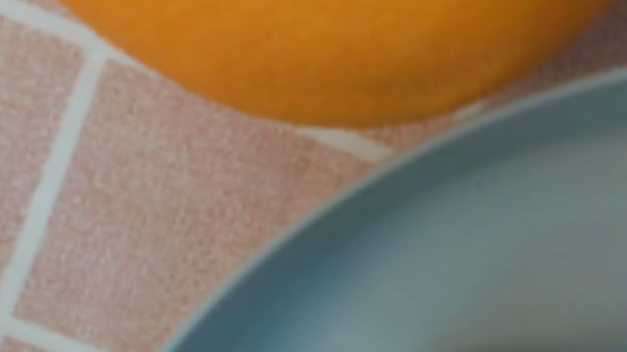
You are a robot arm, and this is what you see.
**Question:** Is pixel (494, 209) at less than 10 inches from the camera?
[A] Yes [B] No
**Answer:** A

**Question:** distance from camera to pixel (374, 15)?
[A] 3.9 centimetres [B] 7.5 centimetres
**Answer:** B

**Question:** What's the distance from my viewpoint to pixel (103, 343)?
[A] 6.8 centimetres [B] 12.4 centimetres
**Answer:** B

